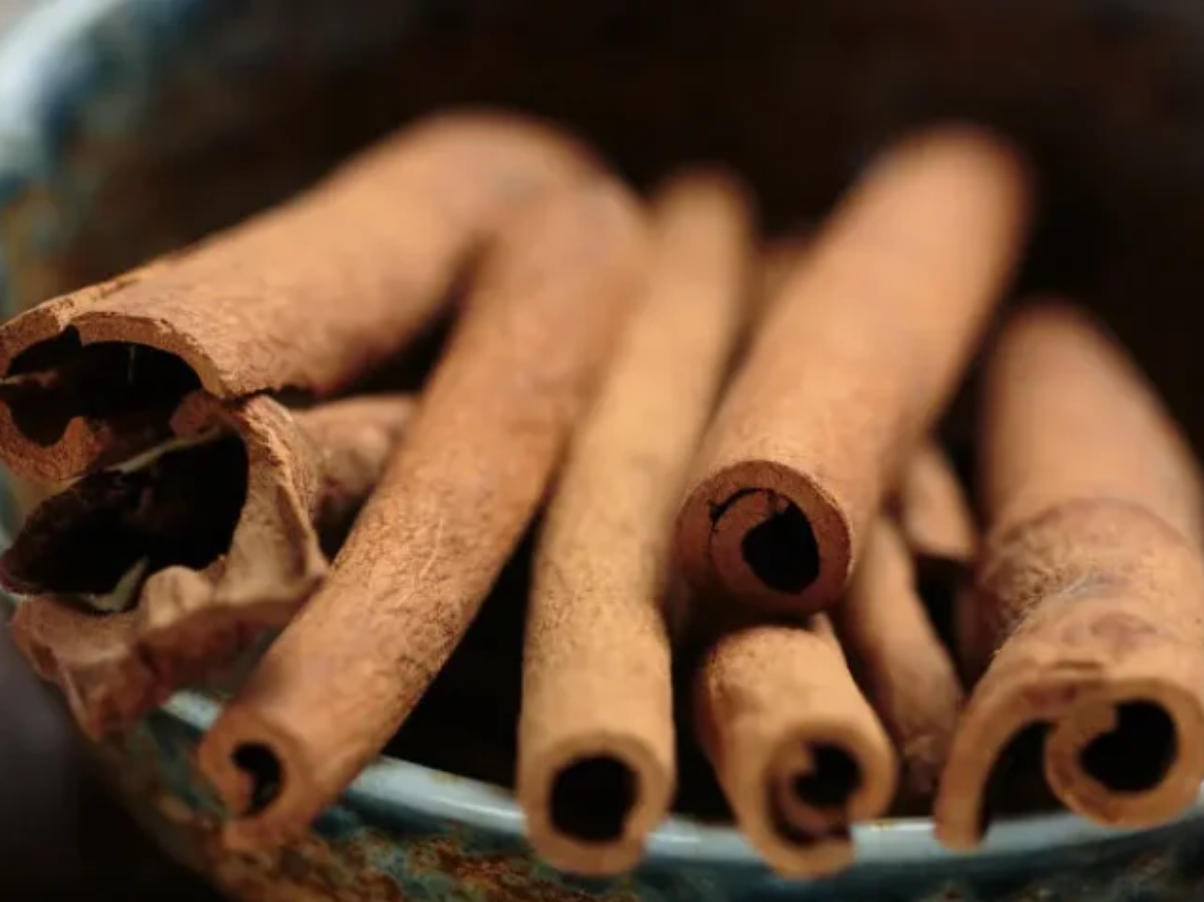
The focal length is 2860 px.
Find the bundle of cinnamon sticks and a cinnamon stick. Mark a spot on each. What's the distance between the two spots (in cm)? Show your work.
Bundle of cinnamon sticks: pixel (628, 498), depth ≈ 23.8 cm
Cinnamon stick: pixel (626, 547), depth ≈ 23.2 cm
Gap across the image ≈ 0.4 cm
Depth gap = 23.8 − 23.2 = 0.6 cm
Straight-line distance = √(gap across the image² + depth gap²) = √(0.4² + 0.6²) = 0.7 cm
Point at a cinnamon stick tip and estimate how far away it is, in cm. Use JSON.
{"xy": [1082, 757], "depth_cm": 21.1}
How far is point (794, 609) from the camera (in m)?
0.227
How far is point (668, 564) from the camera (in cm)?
23.3
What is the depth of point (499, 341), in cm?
25.5
